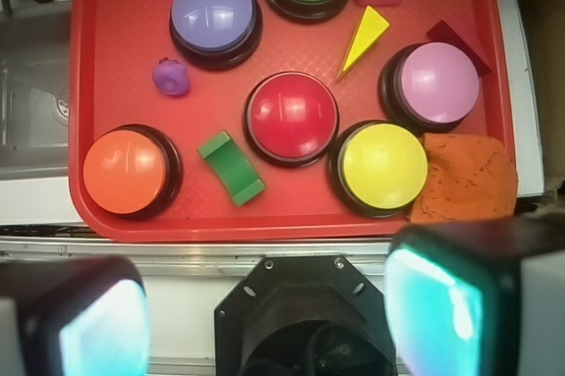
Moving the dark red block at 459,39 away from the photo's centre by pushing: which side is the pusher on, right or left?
Left.
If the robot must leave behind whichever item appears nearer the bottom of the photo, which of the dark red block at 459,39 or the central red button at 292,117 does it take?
The dark red block.
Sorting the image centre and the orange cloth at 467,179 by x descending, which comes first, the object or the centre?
The object.
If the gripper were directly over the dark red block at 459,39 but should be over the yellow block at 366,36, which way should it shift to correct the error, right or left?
Left.
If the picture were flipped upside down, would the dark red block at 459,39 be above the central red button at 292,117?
No.
